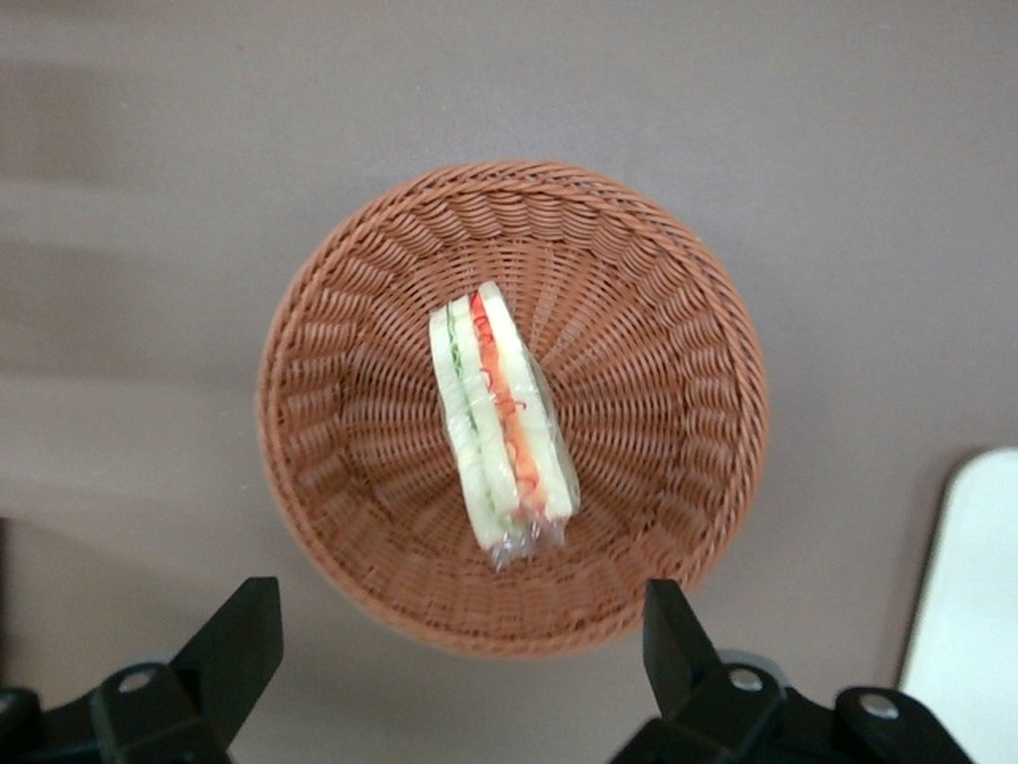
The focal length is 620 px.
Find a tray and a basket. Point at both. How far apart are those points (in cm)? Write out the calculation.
Tray: at (969, 607), depth ≈ 42.0 cm
Basket: at (342, 398), depth ≈ 40.0 cm
Offset in the image plane ≈ 44.6 cm
Depth offset = 42.0 − 40.0 = 2.0 cm
Total distance = √(offset in the image plane² + depth offset²) = √(44.6² + 2.0²) = 44.6 cm
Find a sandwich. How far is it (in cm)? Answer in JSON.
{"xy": [500, 432], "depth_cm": 30.5}
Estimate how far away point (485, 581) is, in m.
0.408
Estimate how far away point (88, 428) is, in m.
0.421
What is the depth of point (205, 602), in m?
0.442
